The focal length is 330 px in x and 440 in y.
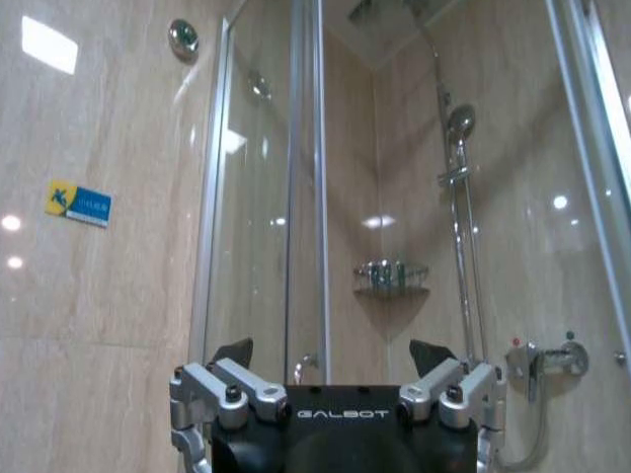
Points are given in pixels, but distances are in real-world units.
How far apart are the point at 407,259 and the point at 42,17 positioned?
1190mm

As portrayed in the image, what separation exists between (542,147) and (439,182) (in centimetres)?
33.9

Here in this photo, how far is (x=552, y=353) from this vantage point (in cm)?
89.0

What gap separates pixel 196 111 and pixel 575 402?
1165mm

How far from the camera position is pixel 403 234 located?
131.7 centimetres

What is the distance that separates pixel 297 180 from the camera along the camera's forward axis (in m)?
0.618

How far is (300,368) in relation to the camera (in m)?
0.522

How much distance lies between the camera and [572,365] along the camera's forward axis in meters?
0.839

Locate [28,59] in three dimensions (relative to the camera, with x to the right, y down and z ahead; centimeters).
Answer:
(-61.7, -28.6, 70.9)

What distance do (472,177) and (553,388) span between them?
0.548 metres

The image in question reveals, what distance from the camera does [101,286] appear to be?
708 millimetres

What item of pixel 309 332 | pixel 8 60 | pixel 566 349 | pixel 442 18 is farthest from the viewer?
pixel 442 18

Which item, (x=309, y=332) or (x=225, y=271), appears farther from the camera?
(x=225, y=271)

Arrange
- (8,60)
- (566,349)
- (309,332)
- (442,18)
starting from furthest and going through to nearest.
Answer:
(442,18)
(566,349)
(8,60)
(309,332)

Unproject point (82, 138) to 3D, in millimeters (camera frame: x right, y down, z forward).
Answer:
(-527, -167, 742)

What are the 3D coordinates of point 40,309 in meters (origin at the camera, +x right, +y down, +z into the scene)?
(-0.537, 0.107, 0.637)

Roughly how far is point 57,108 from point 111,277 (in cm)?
30.3

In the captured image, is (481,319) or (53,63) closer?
(53,63)

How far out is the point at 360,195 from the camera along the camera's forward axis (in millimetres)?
1382

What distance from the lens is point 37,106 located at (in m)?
0.702

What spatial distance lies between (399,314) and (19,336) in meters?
1.082

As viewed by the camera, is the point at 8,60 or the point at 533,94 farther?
the point at 533,94

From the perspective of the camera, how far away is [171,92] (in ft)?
2.943
